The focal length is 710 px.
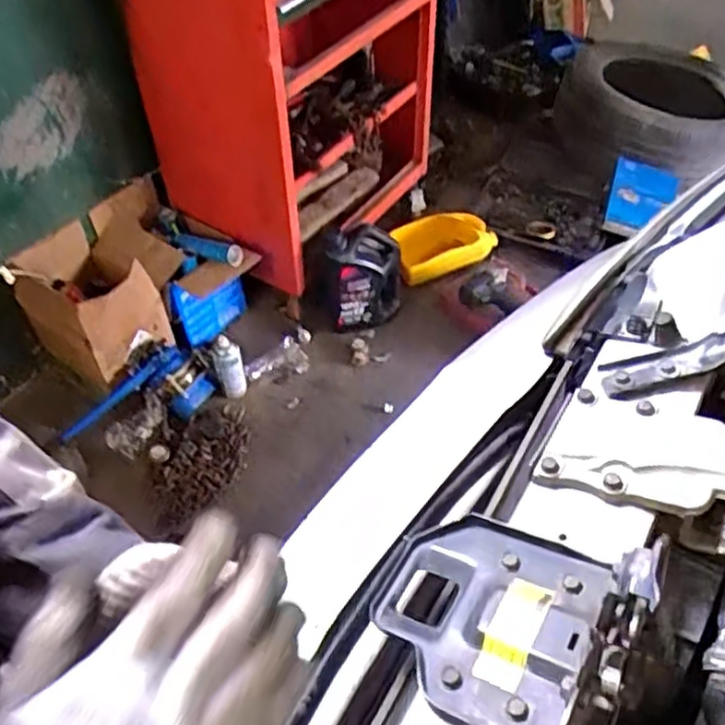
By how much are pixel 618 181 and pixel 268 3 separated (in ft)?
4.26

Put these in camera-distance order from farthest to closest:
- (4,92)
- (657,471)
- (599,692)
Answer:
(4,92) > (657,471) > (599,692)

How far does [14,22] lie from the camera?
1450 millimetres

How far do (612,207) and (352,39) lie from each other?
90.7 cm

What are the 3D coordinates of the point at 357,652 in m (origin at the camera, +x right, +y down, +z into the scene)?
(-0.005, 0.288, 0.709)

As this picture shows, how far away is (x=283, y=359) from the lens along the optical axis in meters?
1.98

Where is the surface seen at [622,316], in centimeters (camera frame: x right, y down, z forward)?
(27.4, -4.8, 75.2)

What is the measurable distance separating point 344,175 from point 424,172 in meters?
0.31

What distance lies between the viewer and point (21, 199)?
1.63 metres

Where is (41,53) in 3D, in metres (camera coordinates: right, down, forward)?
(-0.686, -0.661, 1.525)

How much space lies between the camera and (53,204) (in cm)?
170.5

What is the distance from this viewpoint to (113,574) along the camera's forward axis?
367 mm

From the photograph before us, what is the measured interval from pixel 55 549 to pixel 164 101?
5.277 feet

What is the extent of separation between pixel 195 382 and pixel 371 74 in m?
1.02

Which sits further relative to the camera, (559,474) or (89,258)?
(89,258)

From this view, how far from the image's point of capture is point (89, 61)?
163.6 cm

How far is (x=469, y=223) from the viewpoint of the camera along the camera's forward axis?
2.18 meters

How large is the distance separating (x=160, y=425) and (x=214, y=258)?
0.45 m

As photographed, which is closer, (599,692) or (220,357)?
(599,692)

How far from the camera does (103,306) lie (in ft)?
5.29

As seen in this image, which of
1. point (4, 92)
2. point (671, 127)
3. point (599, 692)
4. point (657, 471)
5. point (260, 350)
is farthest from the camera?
point (671, 127)

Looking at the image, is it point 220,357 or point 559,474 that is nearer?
point 559,474

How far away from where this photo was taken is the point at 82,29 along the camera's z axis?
62.80 inches
